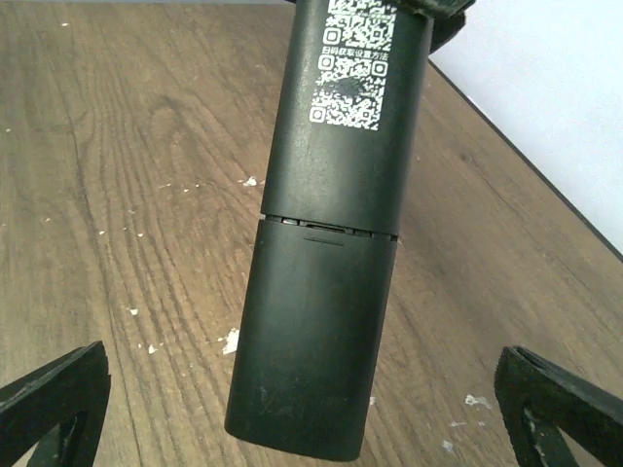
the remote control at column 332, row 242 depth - 10.1 centimeters
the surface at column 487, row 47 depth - 54.9 centimeters
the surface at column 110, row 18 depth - 48.3 centimeters
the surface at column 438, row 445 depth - 27.5 centimeters
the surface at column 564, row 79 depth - 47.4 centimeters
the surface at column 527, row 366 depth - 7.8 centimeters
